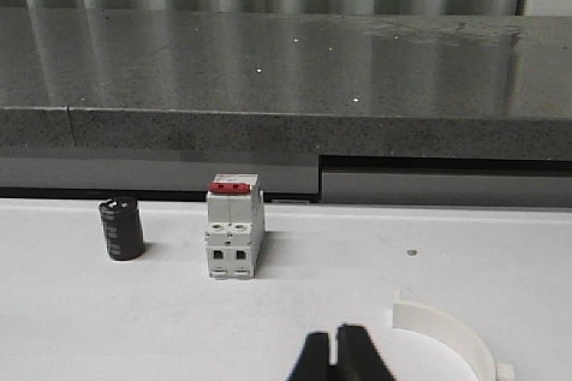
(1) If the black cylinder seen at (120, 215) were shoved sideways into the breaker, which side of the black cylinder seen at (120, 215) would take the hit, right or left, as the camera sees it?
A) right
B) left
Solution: A
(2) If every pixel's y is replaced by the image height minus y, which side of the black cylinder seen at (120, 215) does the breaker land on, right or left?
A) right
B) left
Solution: A
